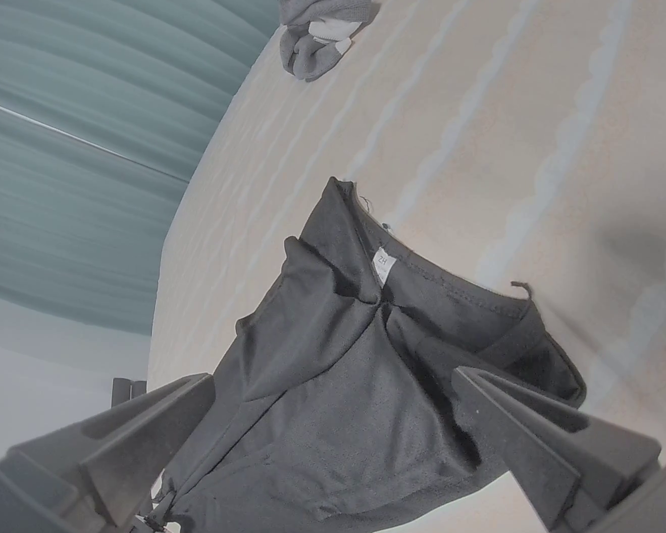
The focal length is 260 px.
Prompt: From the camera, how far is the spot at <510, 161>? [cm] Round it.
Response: approximately 13 centimeters

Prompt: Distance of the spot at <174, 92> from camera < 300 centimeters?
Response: yes

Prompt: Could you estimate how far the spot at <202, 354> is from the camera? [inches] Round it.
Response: approximately 16 inches

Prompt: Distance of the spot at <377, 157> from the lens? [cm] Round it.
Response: approximately 21 centimeters

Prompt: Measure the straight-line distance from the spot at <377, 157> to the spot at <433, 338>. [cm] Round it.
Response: approximately 15 centimeters

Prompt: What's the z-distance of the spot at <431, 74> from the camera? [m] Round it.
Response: approximately 0.18 meters

